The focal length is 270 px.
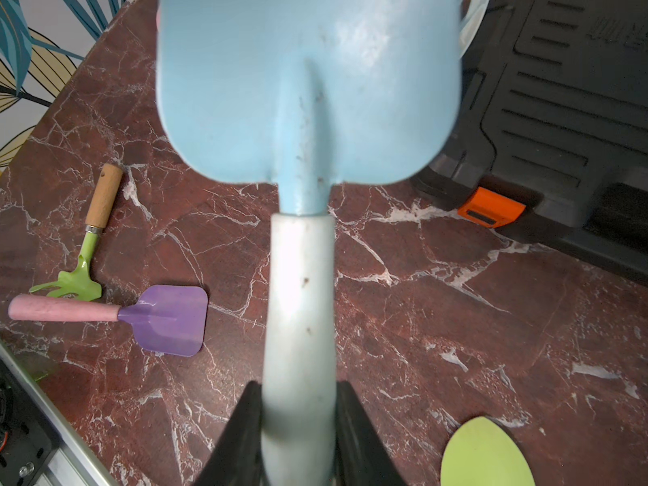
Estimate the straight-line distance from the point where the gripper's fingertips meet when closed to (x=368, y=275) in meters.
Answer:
0.212

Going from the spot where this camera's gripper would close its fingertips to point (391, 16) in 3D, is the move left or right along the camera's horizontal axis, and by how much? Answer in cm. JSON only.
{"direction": "right", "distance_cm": 2.5}

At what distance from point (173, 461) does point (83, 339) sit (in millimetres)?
180

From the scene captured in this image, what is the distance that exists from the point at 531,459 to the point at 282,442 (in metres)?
0.301

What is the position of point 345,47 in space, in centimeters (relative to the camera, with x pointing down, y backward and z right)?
(-4.3, -6.5, 0.5)

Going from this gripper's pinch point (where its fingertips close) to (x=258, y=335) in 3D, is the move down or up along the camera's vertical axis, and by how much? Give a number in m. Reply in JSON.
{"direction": "down", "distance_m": 0.046}

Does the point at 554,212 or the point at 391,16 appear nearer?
the point at 391,16

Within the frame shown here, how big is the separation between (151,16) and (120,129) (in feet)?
0.612

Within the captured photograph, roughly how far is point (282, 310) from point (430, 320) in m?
0.254

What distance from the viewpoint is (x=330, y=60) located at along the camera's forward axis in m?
0.066

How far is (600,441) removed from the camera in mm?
259

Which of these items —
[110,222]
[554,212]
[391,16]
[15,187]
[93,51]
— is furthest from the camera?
[93,51]

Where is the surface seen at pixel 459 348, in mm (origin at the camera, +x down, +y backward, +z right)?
(95, -280, 129)

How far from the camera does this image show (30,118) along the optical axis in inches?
16.59

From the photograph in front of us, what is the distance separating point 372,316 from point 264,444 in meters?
0.237

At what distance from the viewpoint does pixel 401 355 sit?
28.3cm

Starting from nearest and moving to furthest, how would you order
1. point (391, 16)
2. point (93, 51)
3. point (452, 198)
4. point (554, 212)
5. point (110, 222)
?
point (391, 16), point (554, 212), point (452, 198), point (110, 222), point (93, 51)

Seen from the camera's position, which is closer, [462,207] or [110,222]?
[462,207]

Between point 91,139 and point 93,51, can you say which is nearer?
point 91,139

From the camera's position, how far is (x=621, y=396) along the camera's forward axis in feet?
0.865

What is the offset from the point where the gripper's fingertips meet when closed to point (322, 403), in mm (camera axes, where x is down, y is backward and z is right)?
(-14, 29, 9)

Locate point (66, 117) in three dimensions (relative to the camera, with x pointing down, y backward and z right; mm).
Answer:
(-182, -384, -402)

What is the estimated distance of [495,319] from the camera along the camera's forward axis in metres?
0.282

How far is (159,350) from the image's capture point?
0.976ft

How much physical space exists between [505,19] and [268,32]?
0.291 m

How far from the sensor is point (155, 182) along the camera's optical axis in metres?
0.347

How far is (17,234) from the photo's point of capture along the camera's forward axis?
1.161 feet
